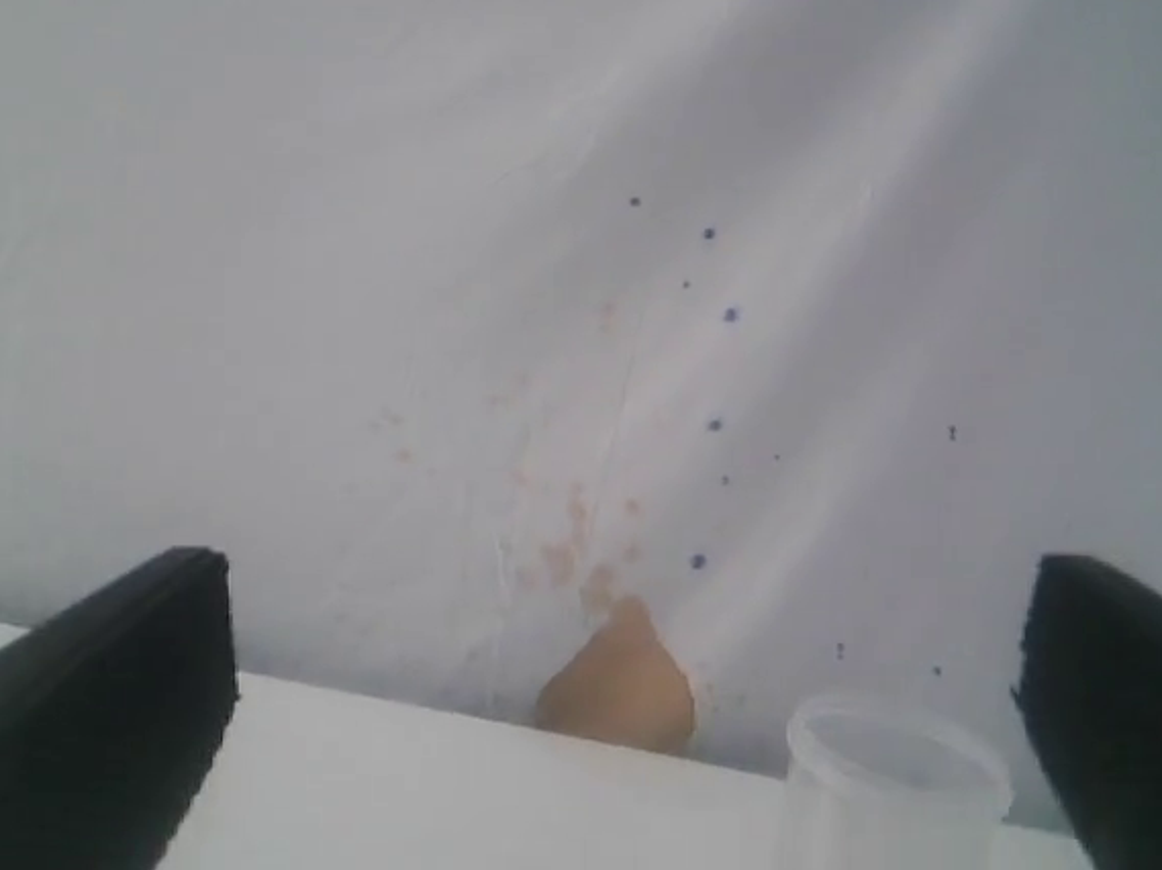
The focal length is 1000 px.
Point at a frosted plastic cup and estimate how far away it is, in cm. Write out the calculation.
Location: (893, 791)
Edges: (787, 783), (1009, 783)
Size in the image = 1009 − 787 = 222 px
True size ≈ 11.0 cm
Distance from the camera = focal length × true size / size in the image = 1000 × 11.0 / 222 = 49.5 cm
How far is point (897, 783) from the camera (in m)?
0.483
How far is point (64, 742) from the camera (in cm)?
8.1
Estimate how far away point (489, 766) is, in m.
0.679
